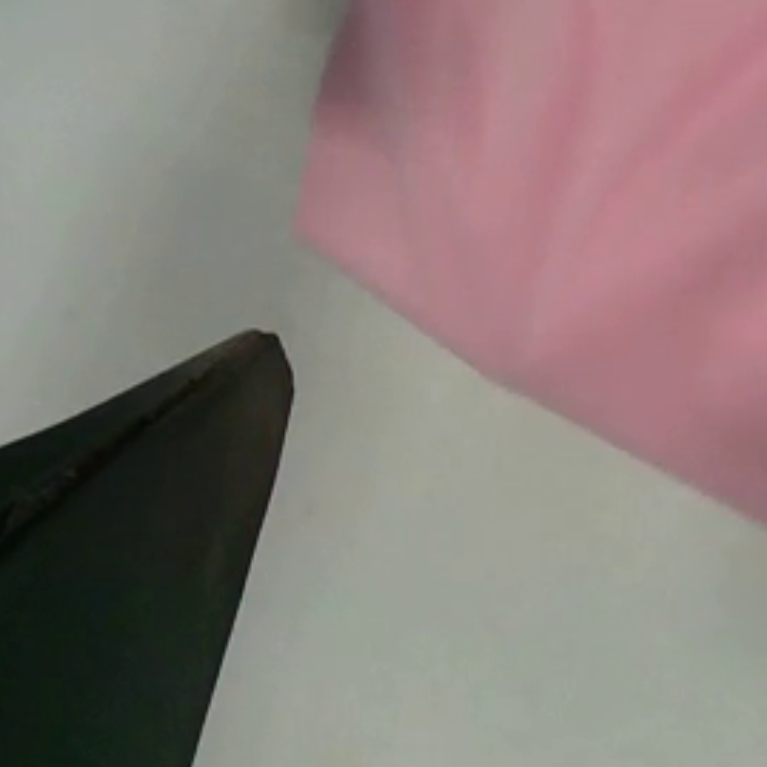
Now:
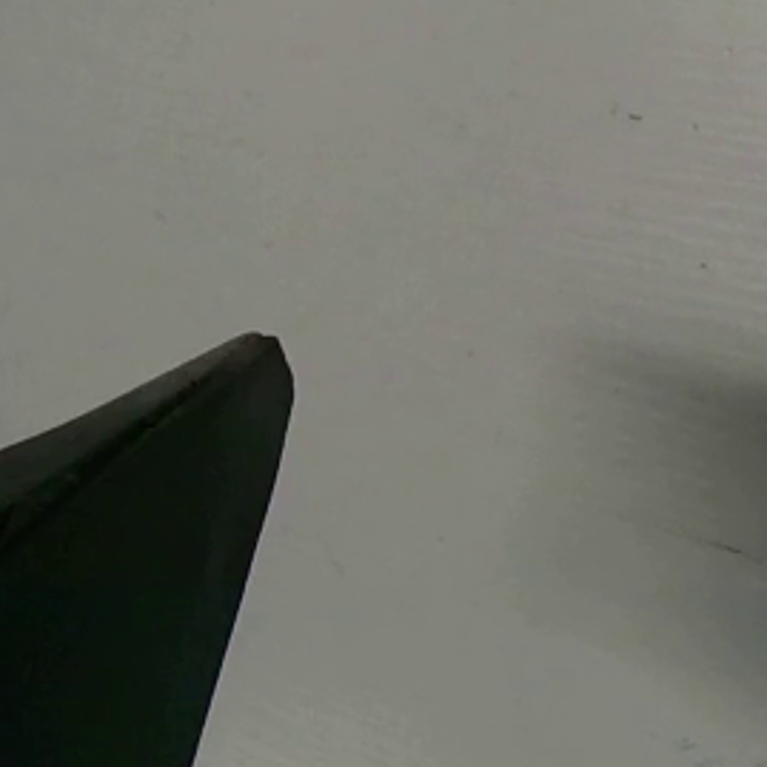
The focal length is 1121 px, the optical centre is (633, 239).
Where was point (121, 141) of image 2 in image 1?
[503, 615]
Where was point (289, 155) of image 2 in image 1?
[646, 694]
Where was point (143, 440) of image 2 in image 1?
on the gripper
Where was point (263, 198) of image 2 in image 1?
[616, 717]
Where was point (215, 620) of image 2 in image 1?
on the gripper
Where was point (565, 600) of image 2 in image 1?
out of view
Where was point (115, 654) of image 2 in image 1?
on the gripper
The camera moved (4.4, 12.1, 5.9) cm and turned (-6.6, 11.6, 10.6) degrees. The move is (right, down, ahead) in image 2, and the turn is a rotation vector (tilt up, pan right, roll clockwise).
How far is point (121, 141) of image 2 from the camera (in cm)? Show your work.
In image 1: (503, 615)
Lens distortion: small
Without the rotation = (503, 615) rotated by (6.6, -11.6, -10.6) degrees = (335, 526)
Parallax in y = 526 - 141 = 385 px
Pixels from centre = 526 - 239 = 287 px
Depth = (focal length × move down - pixels from centre × move ahead) / parallax = (1121 × 12.1 - 287 × 5.9) / 385 = (13564.1 - 1693.3) / 385 = 11870.8 / 385 = 30.8 cm
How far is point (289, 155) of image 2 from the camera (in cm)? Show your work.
In image 1: (646, 694)
Lens distortion: small
Without the rotation = (646, 694) rotated by (6.6, -11.6, -10.6) degrees = (492, 565)
Parallax in y = 565 - 155 = 410 px
Pixels from centre = 565 - 239 = 326 px
Depth = (focal length × move down - pixels from centre × move ahead) / parallax = (1121 × 12.1 - 326 × 5.9) / 410 = (13564.1 - 1923.4) / 410 = 11640.7 / 410 = 28.4 cm
